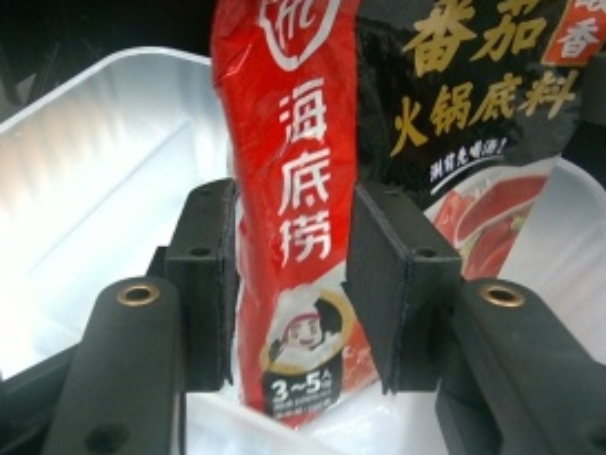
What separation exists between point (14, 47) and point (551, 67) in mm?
1328

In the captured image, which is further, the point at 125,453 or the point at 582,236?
the point at 582,236

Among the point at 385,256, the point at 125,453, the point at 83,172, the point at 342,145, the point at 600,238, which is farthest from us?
the point at 83,172

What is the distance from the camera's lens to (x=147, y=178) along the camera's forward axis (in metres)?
0.26

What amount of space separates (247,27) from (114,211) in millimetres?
154

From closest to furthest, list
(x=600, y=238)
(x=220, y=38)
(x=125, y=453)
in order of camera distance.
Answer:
(x=125, y=453) < (x=220, y=38) < (x=600, y=238)

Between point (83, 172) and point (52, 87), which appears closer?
point (83, 172)

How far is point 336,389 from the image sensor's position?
0.20 metres

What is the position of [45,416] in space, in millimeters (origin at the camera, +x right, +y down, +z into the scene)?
(-35, 26, 62)

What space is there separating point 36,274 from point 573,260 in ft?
0.76

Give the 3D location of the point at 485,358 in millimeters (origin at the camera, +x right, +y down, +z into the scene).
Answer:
(25, 18, 68)

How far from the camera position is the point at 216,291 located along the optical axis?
8.1 cm

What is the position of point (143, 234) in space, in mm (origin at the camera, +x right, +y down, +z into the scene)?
(-89, 4, 261)

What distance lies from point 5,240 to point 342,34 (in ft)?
0.55

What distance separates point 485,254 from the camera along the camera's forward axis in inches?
8.22

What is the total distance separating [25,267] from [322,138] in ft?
0.50

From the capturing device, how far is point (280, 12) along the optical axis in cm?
11.8

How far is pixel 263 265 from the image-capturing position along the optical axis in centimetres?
15.2

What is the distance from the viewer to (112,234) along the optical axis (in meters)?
0.24

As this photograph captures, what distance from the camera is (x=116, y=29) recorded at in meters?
1.25

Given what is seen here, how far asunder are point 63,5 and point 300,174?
1.30m

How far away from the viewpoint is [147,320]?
0.07 metres

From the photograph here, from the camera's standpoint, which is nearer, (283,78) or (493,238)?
(283,78)
